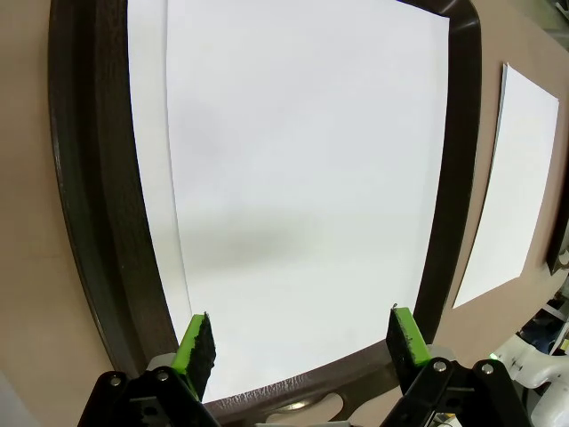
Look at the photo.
**Question:** How far into the scene is the spot at (82, 81), counting from the camera?
(A) 12 cm
(B) 27 cm
**Answer:** A

**Question:** Does the spot at (474, 205) appear closer to the camera than the spot at (551, 249) in this picture?
(A) Yes
(B) No
**Answer:** A

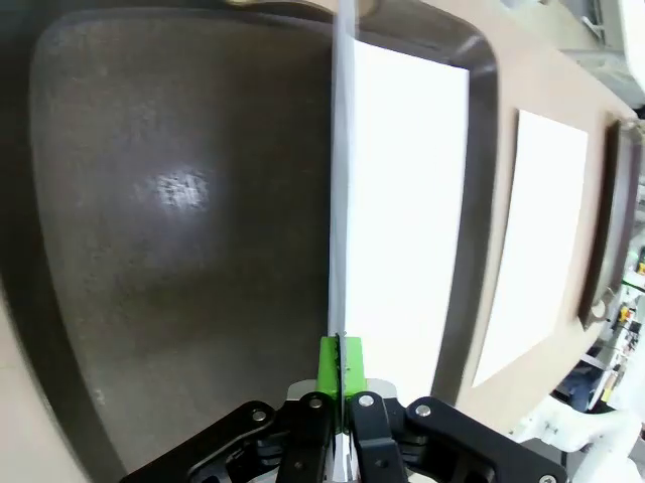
**Question:** How far into the scene is the spot at (582, 383), counting from the camera?
(A) 214 cm
(B) 112 cm
**Answer:** A

**Question:** Does the spot at (239, 24) appear closer to the camera than the spot at (599, 198) in this picture?
(A) Yes
(B) No
**Answer:** A

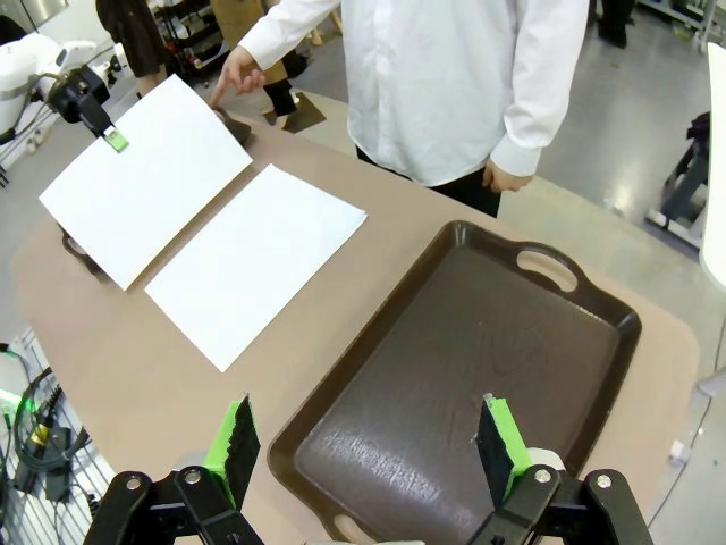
**Question:** How far into the scene is the spot at (611, 40), counting from the camera?
(A) 360 cm
(B) 208 cm
(C) 120 cm
(D) 623 cm
**Answer:** B

**Question:** Does the spot at (630, 76) appear closer to the camera than the spot at (523, 161) in this picture?
(A) Yes
(B) No
**Answer:** B

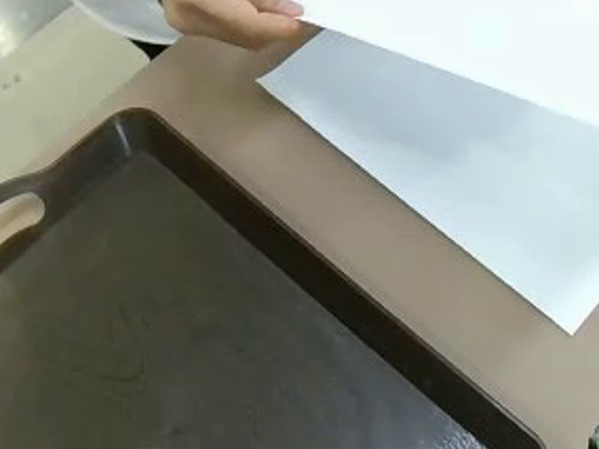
**Question:** How far into the scene is the spot at (302, 186), counting from the camera?
(A) 53 cm
(B) 26 cm
**Answer:** A

**Question:** Does the spot at (7, 104) appear closer to the camera than the spot at (452, 321) in this picture?
(A) Yes
(B) No
**Answer:** B

